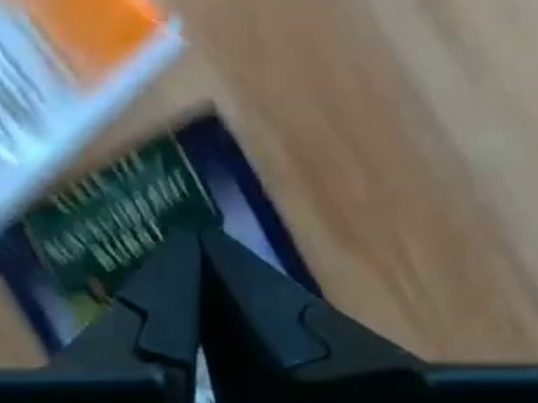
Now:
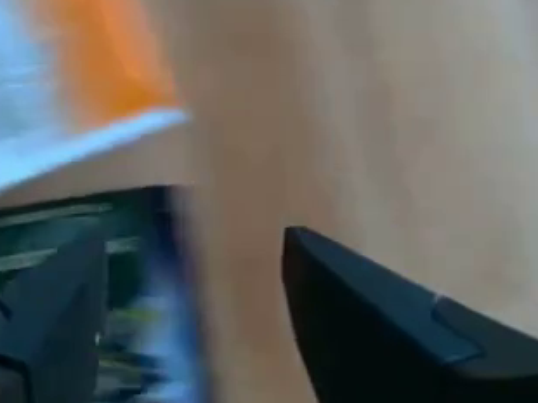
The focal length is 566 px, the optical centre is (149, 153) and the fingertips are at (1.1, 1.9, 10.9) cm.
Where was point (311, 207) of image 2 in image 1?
[366, 73]
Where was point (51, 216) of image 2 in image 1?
[103, 182]
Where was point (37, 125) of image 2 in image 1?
[48, 98]
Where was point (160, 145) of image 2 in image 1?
[182, 70]
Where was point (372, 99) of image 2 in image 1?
out of view
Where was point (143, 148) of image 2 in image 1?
[166, 80]
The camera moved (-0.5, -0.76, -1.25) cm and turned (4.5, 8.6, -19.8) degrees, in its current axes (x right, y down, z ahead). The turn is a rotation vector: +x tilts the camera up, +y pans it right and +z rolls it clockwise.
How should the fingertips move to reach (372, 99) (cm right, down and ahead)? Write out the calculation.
Match in image 1: out of view, so can't triangulate
Depth by eye: about 13.7 cm
Right of the camera = (x - centre x) * depth / focal length = (372 - 149) * 13.7 / 566 = 5.4 cm
Down from the camera = (y - centre y) * depth / focal length = (99 - 153) * 13.7 / 566 = -1.3 cm
Offset = (right, down, depth) - fingertips = (5.4, -1.3, 13.7) - (1.1, 1.9, 10.9) = (4.3, -3.2, 2.8) cm
Between the fingers? no
